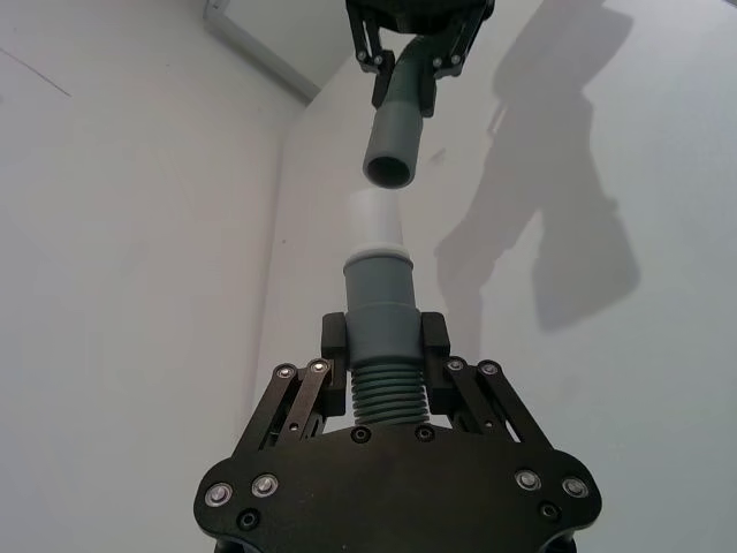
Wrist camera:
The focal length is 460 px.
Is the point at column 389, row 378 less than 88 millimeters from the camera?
No.
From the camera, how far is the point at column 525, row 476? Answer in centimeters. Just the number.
11.6
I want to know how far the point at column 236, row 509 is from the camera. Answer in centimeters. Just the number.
10.7
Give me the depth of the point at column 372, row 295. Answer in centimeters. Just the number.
17.4
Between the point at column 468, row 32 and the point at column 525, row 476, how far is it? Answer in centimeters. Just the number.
22.6
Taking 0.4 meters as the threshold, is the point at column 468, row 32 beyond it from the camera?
No.
